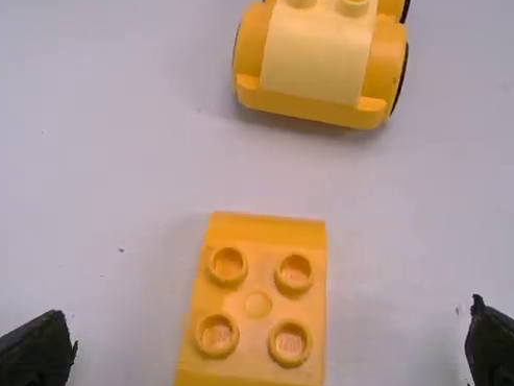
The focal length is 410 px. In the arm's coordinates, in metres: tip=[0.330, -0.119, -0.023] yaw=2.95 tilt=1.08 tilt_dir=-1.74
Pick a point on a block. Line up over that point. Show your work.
Block: pixel (259, 310)
Where the gripper would land: (269, 331)
Offset right in the picture ≈ -0.002 m
Offset up in the picture ≈ 0.002 m
Picture right, in the arm's axes = (cos(yaw), sin(yaw)) = (cos(2.95), sin(2.95)) = (-0.982, 0.190)
Picture up, in the arm's axes = (-sin(yaw), cos(yaw)) = (-0.190, -0.982)
Move = offset right × picture right + offset up × picture up = -0.002 × (-0.982, 0.190) + 0.002 × (-0.190, -0.982) = (0.002, -0.002) m
New position = tip + move = (0.330, -0.119) + (0.002, -0.002) = (0.332, -0.121) m
Length of the move = √(0.002² + (-0.002)²) = 0.003 m
Already lined up (within 0.02 m)? 0.003 < 0.02, so yes
